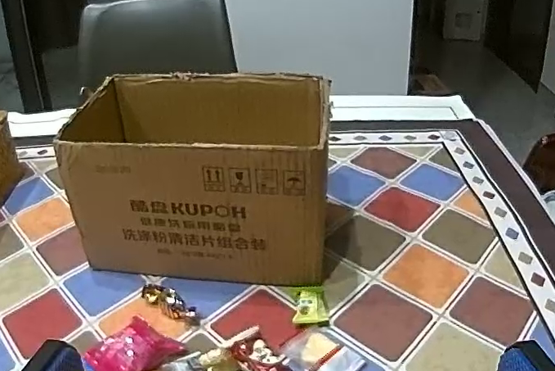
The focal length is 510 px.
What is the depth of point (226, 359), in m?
0.39
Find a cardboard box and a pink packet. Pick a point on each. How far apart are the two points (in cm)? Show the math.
Cardboard box: at (203, 178), depth ≈ 40.0 cm
Pink packet: at (135, 347), depth ≈ 37.2 cm
Gap in the image plane ≈ 14.3 cm
Depth gap = 40.0 − 37.2 = 2.8 cm
Straight-line distance = √(gap in the image plane² + depth gap²) = √(14.3² + 2.8²) = 14.6 cm
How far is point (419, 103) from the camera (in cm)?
82.1
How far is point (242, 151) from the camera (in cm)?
38.2
